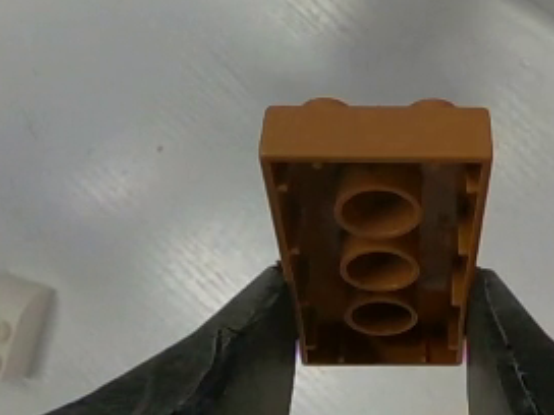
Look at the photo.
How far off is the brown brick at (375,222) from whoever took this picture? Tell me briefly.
The brown brick at (375,222) has a depth from the camera of 12.2 centimeters.
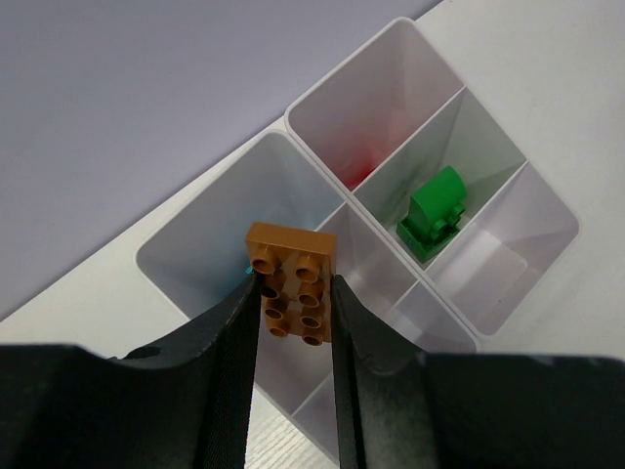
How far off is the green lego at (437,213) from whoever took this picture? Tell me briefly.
The green lego at (437,213) has a depth from the camera of 23.6 centimeters.
